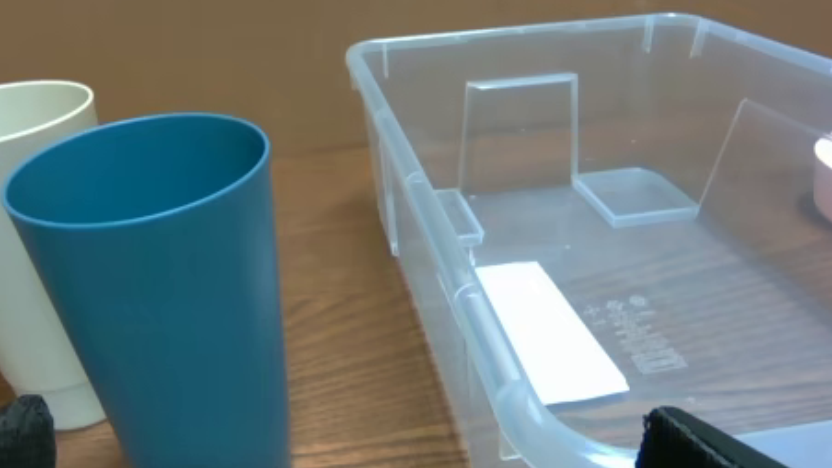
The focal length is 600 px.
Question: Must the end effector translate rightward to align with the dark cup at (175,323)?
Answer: no

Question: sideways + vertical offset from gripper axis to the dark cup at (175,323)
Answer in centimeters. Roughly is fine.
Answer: The sideways and vertical offset from the gripper's axis to the dark cup at (175,323) is 6 cm left and 4 cm down.

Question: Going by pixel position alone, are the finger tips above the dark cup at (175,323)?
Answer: No.

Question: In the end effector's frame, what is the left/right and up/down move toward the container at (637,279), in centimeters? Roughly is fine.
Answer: To line the gripper up with the container at (637,279) in its own frame, it should move 19 cm right and 14 cm down.

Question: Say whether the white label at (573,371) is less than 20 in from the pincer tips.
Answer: yes

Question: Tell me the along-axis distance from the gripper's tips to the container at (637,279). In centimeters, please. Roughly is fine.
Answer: About 27 cm along the axis.

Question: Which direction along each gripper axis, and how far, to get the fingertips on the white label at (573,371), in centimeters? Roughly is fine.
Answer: Move 12 cm right, 15 cm down and 19 cm forward.

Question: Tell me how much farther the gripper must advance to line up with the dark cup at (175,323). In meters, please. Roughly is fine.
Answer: Close to 0.09 m.

